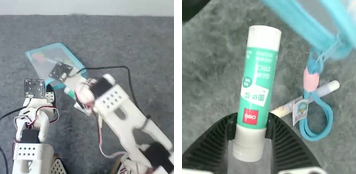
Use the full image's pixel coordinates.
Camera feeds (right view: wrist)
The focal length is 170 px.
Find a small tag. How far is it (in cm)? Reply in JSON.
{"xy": [300, 109], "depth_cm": 21.9}
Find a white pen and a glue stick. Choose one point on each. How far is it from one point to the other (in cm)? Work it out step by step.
White pen: at (322, 91), depth ≈ 21.7 cm
Glue stick: at (257, 87), depth ≈ 11.2 cm
Offset across the image ≈ 8.0 cm
Depth offset = 21.7 − 11.2 = 10.5 cm
Straight-line distance = √(offset across the image² + depth offset²) = √(8.0² + 10.5²) = 13.2 cm
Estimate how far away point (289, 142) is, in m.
0.10
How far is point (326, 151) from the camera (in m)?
0.24
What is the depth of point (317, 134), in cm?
23.6
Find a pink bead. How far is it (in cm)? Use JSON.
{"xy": [312, 80], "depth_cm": 18.9}
